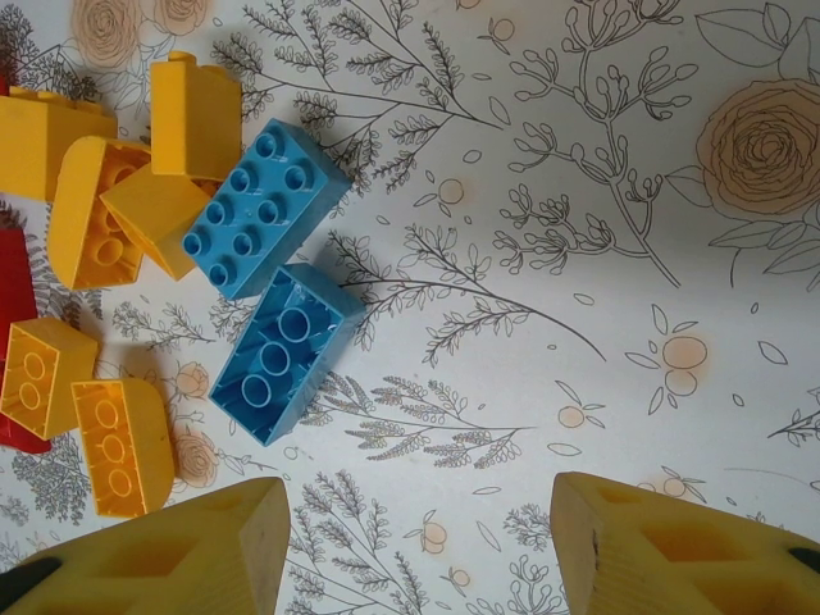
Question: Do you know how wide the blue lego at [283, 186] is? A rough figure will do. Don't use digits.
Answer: Thirty-five millimetres.

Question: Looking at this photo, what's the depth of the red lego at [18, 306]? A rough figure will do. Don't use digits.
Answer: Two hundred forty-seven millimetres.

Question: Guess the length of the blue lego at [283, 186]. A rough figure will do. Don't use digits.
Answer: Sixty-three millimetres.

